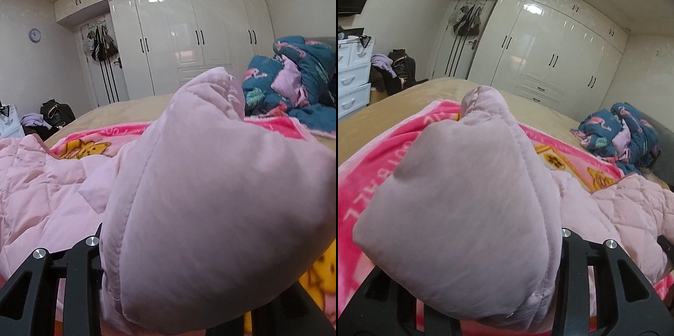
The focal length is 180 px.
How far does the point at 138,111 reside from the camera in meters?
1.099

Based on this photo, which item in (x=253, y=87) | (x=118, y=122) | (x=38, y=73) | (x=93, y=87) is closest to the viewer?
(x=253, y=87)

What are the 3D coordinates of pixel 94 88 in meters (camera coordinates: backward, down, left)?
(-2.997, -1.529, 1.392)

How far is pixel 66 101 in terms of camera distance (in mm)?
2409

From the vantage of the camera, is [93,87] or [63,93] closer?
[63,93]

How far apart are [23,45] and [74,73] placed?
1.268 meters

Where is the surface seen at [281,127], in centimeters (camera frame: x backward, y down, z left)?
(-54.9, -14.5, -41.7)

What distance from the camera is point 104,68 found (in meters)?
2.721

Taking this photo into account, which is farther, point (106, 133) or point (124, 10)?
point (124, 10)

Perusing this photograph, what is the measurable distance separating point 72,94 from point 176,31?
6.503 ft

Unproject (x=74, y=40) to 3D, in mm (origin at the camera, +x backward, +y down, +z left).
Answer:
(-2398, -2421, 1705)

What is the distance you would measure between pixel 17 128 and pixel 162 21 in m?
2.253

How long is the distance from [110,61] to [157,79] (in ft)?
3.454

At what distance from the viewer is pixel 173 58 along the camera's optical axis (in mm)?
2165

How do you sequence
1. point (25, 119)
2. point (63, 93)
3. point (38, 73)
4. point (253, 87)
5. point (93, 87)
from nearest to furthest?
1. point (253, 87)
2. point (25, 119)
3. point (38, 73)
4. point (63, 93)
5. point (93, 87)

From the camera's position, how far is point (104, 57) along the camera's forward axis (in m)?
2.528

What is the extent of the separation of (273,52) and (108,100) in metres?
2.967

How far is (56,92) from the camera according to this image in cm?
217.8

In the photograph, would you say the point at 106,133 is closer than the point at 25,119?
Yes

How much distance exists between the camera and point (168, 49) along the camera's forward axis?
209.7 centimetres

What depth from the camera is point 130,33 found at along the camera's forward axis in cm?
198.3

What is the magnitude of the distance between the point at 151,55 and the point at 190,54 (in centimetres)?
54.1

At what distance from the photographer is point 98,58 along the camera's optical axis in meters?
2.544
